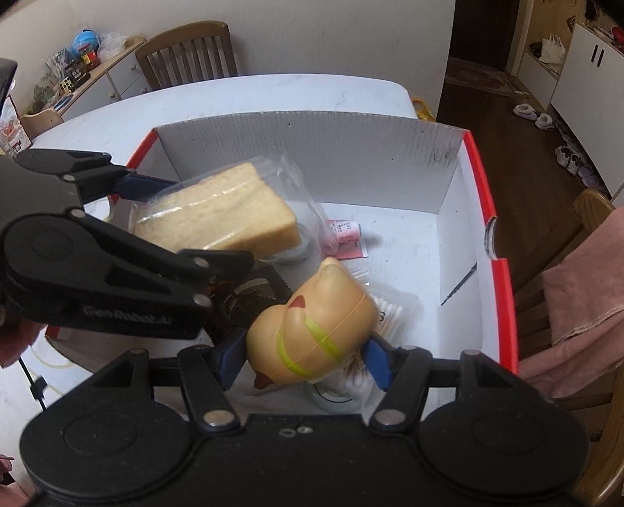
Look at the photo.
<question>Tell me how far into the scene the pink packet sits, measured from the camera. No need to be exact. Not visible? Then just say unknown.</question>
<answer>10 inches</answer>
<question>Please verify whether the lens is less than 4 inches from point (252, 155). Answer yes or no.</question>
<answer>no</answer>
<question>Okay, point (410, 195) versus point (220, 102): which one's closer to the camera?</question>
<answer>point (410, 195)</answer>
